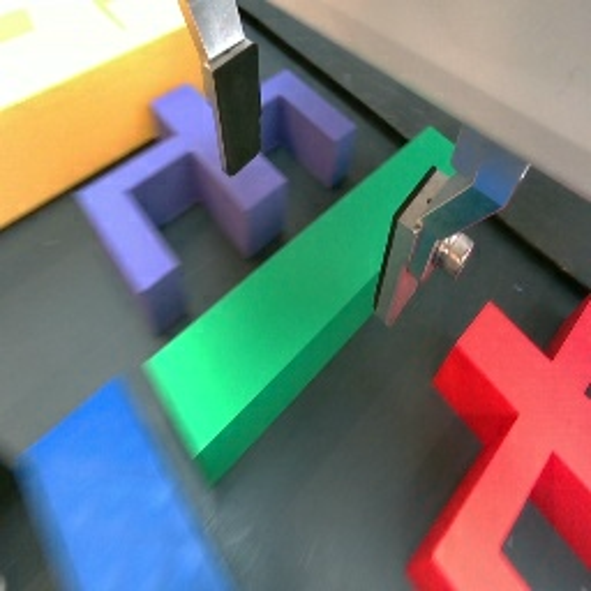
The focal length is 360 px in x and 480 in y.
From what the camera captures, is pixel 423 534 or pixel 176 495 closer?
pixel 176 495

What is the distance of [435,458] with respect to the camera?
0.560ft

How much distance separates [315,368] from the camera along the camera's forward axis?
0.589 ft

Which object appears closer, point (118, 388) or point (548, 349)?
point (118, 388)

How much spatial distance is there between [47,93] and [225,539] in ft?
0.66

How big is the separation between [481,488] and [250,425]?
0.09m

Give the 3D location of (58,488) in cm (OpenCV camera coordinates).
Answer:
(-7.8, 4.9, 12.1)

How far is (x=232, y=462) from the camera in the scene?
0.529 ft

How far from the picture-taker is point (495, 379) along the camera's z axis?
157 mm

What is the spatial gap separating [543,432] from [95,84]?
26.8 cm

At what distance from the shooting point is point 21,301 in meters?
0.20

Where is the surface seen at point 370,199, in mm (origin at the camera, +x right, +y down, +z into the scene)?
(44, -39, 195)

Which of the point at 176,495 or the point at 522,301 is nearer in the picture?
the point at 176,495

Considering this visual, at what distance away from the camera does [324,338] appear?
0.17 meters

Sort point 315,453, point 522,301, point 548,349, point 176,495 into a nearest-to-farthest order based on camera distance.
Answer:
point 176,495 → point 315,453 → point 548,349 → point 522,301

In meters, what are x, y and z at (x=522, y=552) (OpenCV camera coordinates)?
(0.101, 0.084, 0.155)

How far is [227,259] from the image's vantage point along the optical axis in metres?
0.22

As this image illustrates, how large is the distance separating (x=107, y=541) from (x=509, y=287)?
0.23m

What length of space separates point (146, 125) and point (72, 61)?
0.05 m

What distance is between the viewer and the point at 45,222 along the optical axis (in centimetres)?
22.2

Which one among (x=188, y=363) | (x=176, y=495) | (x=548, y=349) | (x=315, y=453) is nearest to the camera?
(x=176, y=495)

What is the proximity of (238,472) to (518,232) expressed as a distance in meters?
0.20

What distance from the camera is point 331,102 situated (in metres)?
0.30
